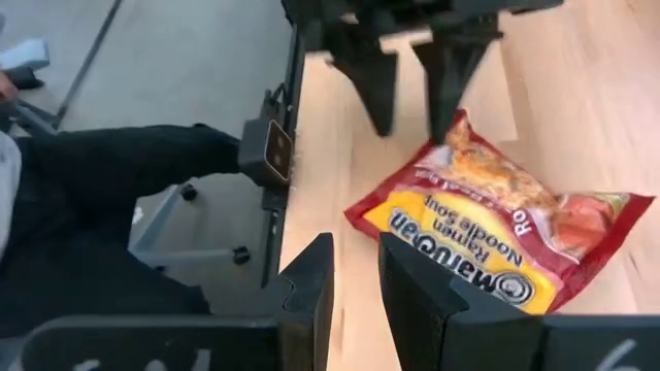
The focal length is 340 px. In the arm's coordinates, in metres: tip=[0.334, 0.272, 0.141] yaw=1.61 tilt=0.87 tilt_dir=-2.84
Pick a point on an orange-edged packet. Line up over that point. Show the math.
Orange-edged packet: pixel (523, 238)
Going straight down, the gripper lands at: (402, 305)
Error right in the picture: about 0.075 m
Error up in the picture: about 0.028 m
Picture right, in the arm's axes = (cos(yaw), sin(yaw)) = (cos(1.61), sin(1.61)) = (-0.039, 0.999)
Picture up, in the arm's axes = (-sin(yaw), cos(yaw)) = (-0.999, -0.039)
Move = error right * picture right + error up * picture up = 0.075 * (-0.039, 0.999) + 0.028 * (-0.999, -0.039) = (-0.031, 0.074) m
Target = tip + move = (0.334, 0.272) + (-0.031, 0.074) = (0.303, 0.346) m
Distance to move = sqrt((-0.031)^2 + 0.074^2) = 0.080 m
Lined up already (within 0.02 m)? 0.080 >= 0.02, so no
